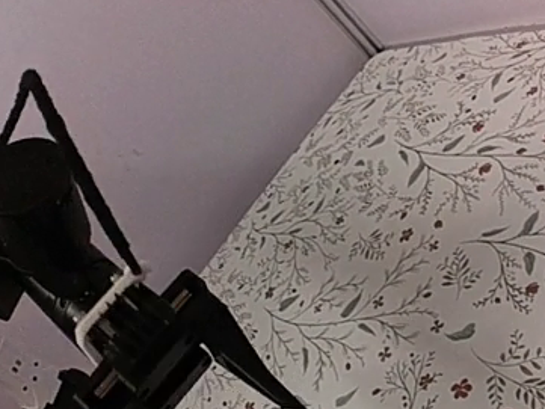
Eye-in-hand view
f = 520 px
Depth check: which is nearer the camera, the spot at pixel (503, 352) or the spot at pixel (189, 192)? Of the spot at pixel (503, 352) and the spot at pixel (189, 192), nearest the camera position is the spot at pixel (503, 352).
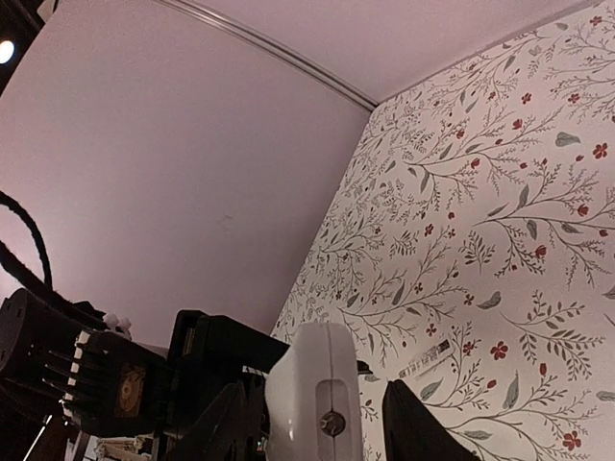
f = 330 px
Depth check: which is nearer the camera, the spot at pixel (444, 320) or the spot at pixel (351, 178)? Of the spot at pixel (444, 320) and the spot at pixel (351, 178), nearest the camera position is the spot at pixel (444, 320).
